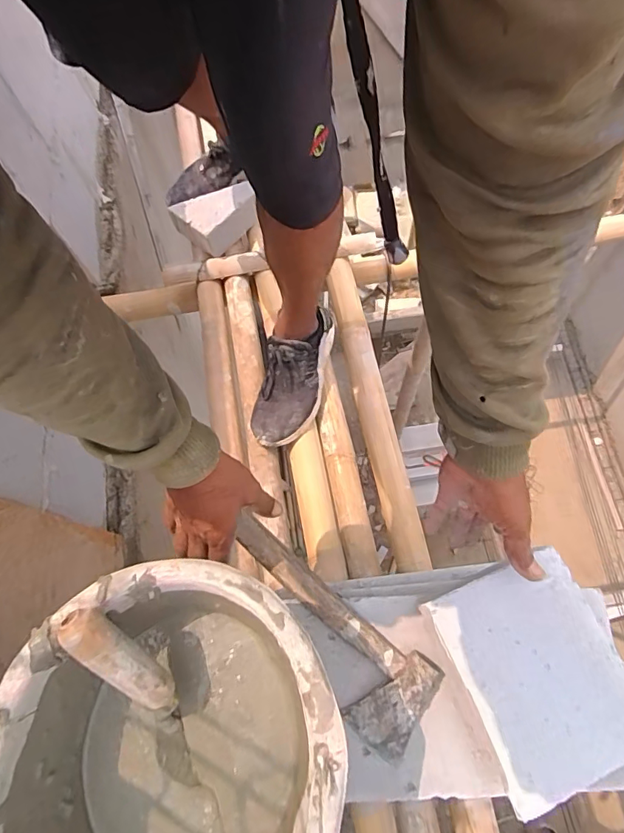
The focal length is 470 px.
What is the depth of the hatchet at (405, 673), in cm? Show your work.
Opposite edges: (236, 529), (436, 693)
True span ≈ 29.8 cm
Span in the image = √((436 - 236)² + (693 - 529)²) = 259 px
Distance = focal length · true span / span in the image = 470 · 29.8 / 259 = 54.1 cm
